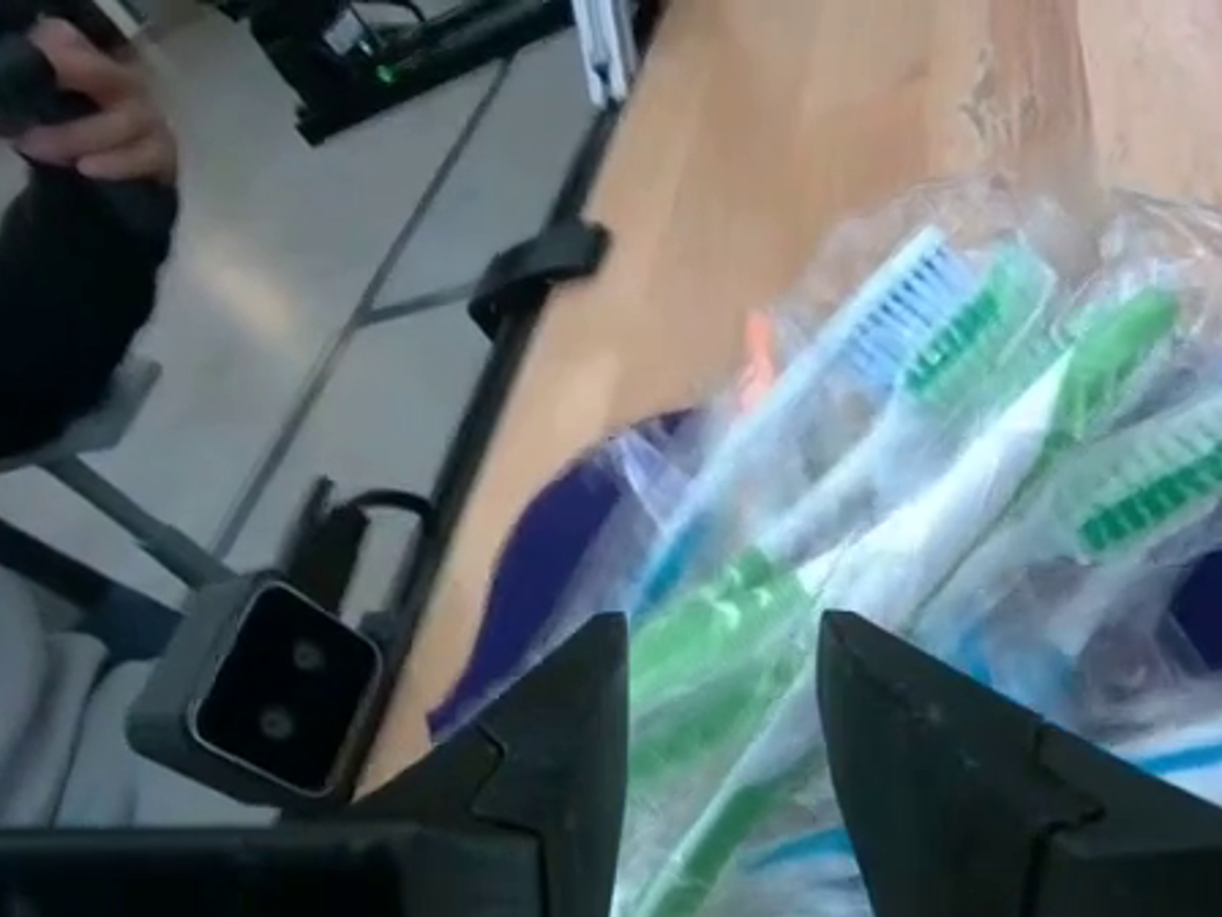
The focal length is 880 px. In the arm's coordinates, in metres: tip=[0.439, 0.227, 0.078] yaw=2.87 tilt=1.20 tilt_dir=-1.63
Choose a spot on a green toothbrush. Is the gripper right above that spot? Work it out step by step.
Green toothbrush: pixel (696, 670)
Where the gripper would land: (811, 753)
Offset right in the image ≈ -0.013 m
Offset up in the image ≈ 0.012 m
Image right, in the arm's axes = (cos(yaw), sin(yaw)) = (cos(2.87), sin(2.87)) = (-0.963, 0.268)
Image up, in the arm's axes = (-sin(yaw), cos(yaw)) = (-0.268, -0.963)
Move = offset right · image right + offset up · image up = -0.013 · (-0.963, 0.268) + 0.012 · (-0.268, -0.963) = (0.009, -0.015) m
New position = tip + move = (0.439, 0.227) + (0.009, -0.015) = (0.448, 0.212) m
Length of the move = √(0.009² + (-0.015)²) = 0.017 m
Lined up (within 0.02 m)? 0.017 < 0.02, so yes
